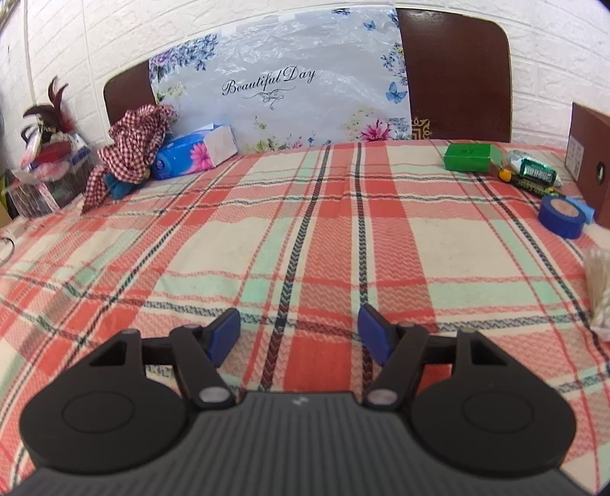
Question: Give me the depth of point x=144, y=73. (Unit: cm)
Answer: Approximately 44 centimetres.

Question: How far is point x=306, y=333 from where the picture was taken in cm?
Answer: Approximately 15 centimetres.

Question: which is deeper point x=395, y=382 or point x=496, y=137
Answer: Point x=496, y=137.

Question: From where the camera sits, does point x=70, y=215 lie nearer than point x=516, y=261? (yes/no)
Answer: No.

